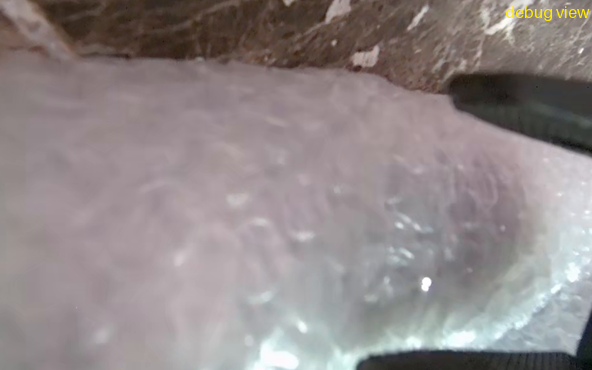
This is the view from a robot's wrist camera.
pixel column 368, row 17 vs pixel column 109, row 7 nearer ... pixel column 109, row 7
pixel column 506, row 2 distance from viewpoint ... 14.6 centimetres
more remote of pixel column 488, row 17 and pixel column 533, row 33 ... pixel column 533, row 33
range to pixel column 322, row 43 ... 10.9 centimetres
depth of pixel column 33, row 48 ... 7.0 centimetres
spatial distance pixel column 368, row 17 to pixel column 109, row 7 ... 6.8 centimetres
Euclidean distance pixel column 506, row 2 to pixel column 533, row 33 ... 3.3 centimetres
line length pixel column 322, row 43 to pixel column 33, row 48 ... 6.7 centimetres
